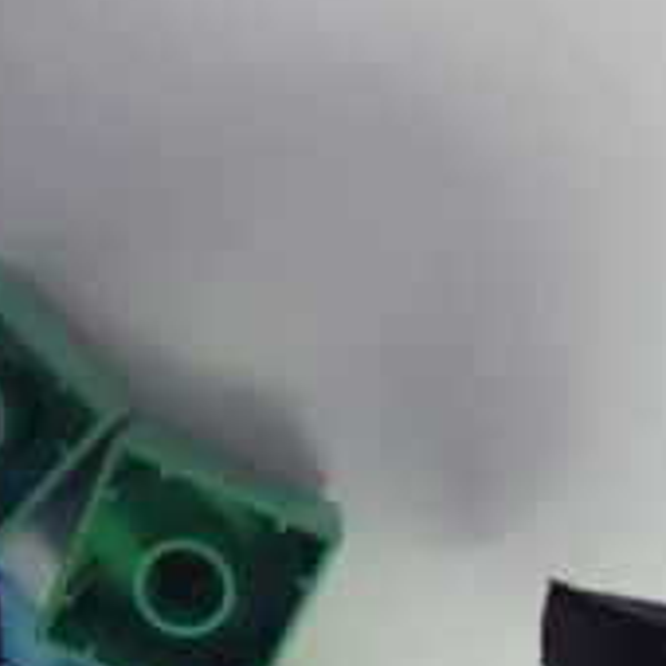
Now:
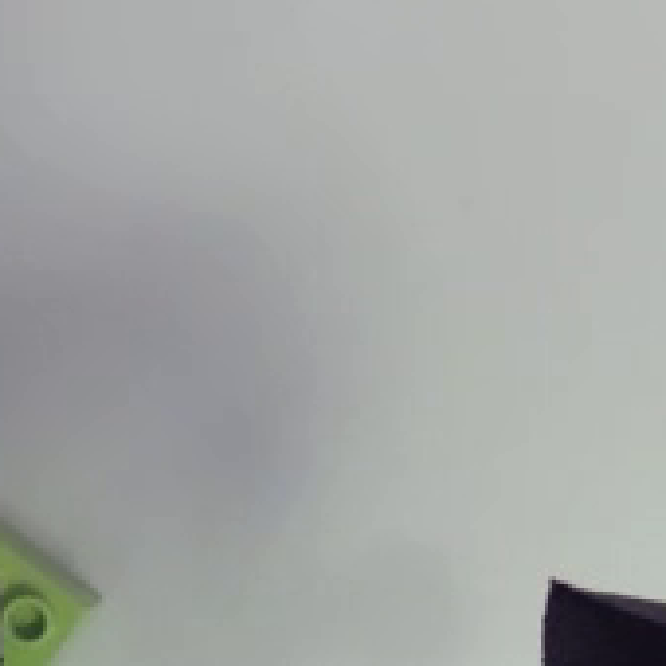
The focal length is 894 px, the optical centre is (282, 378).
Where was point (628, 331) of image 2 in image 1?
out of view
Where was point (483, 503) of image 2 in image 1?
out of view
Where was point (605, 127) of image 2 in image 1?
out of view
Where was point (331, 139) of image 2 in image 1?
out of view
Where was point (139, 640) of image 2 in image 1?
out of view
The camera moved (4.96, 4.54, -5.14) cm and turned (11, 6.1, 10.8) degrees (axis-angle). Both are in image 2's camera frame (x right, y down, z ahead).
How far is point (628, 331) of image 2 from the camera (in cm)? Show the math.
Match in image 1: out of view, so can't triangulate
Estimated depth ≈ 18.6 cm
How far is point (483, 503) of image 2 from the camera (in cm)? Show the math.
Match in image 1: out of view, so can't triangulate
Estimated depth ≈ 18.0 cm
